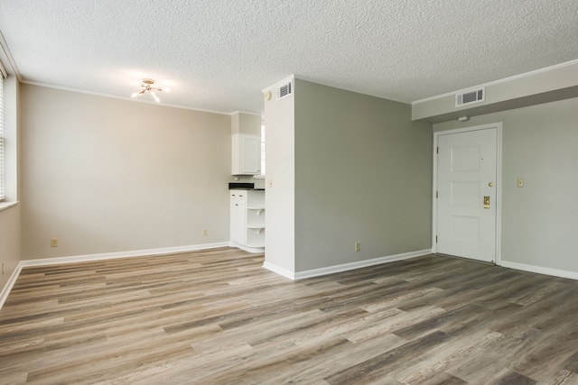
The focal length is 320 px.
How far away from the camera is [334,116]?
168 inches

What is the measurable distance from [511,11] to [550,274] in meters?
3.35

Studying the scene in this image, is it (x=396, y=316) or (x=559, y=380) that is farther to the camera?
(x=396, y=316)

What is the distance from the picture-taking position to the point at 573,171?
13.0ft

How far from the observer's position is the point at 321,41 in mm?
2959

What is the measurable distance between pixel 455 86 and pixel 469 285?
253cm

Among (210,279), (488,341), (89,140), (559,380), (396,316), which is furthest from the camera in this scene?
(89,140)

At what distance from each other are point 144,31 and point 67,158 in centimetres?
276

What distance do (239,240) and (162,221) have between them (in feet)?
4.34

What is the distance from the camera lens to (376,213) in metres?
4.73

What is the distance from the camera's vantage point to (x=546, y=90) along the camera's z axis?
3.59 metres

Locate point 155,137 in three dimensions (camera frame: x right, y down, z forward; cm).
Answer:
(-216, -89, 526)

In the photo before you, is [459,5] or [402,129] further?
[402,129]

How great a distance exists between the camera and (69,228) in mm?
4613

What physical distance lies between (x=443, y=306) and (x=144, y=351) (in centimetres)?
261

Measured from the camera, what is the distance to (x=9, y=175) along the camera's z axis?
393 cm

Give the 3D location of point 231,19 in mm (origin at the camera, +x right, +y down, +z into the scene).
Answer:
(-457, -1382, 2586)

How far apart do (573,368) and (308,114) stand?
3.26 m

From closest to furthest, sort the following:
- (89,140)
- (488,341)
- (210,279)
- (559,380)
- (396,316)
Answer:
(559,380) → (488,341) → (396,316) → (210,279) → (89,140)

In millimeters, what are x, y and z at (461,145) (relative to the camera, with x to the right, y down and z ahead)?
(2714, -737, 5090)

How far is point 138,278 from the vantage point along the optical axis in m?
3.93

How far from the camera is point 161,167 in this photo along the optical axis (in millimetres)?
5320
